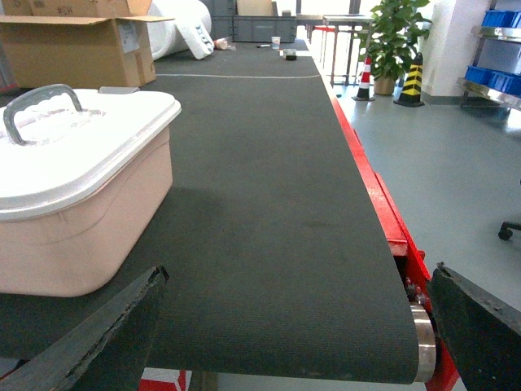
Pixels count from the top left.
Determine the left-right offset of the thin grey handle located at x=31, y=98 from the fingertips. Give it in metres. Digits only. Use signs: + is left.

0.279

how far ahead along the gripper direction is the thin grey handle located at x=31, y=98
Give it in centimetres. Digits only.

29.3

